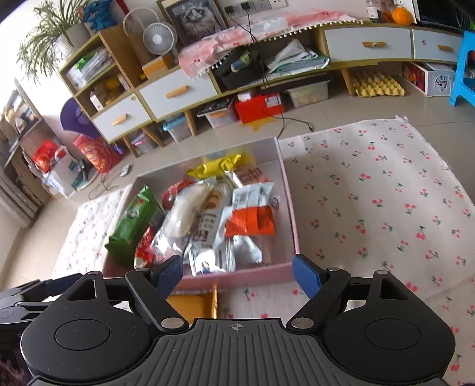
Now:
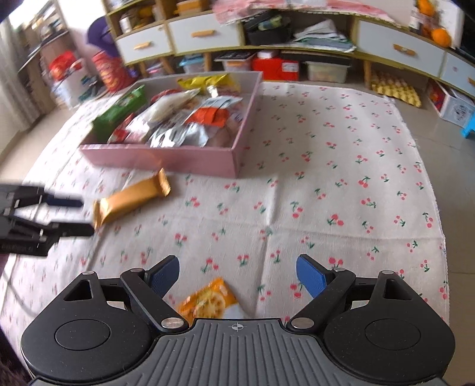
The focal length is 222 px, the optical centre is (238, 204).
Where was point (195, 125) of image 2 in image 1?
[238, 236]
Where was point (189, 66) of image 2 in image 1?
[173, 129]
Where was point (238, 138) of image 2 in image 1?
[297, 242]
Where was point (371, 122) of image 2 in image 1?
[401, 157]
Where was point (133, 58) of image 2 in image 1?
[115, 135]
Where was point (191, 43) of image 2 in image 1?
[168, 106]
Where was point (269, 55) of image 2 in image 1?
[249, 96]
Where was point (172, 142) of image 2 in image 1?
[222, 268]
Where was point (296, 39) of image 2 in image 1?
[270, 71]
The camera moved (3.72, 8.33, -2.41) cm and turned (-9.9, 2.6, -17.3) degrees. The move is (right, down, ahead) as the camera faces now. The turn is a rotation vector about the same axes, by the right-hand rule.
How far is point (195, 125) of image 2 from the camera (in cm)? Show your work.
Same point in image 1: (238, 236)
Lens distortion: too large to triangulate
Depth by eye ≈ 24.0 cm
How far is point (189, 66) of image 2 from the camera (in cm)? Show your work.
Same point in image 1: (173, 129)
Lens distortion: too large to triangulate
Depth by eye ≈ 106.8 cm
